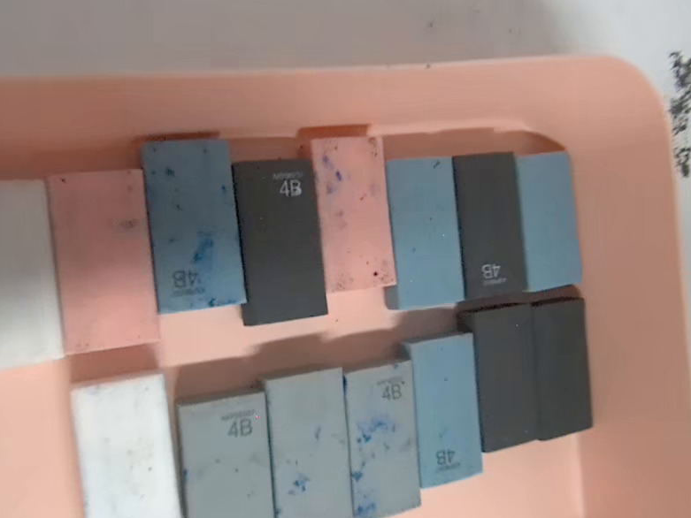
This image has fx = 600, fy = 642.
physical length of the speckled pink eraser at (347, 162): 4.4 cm.
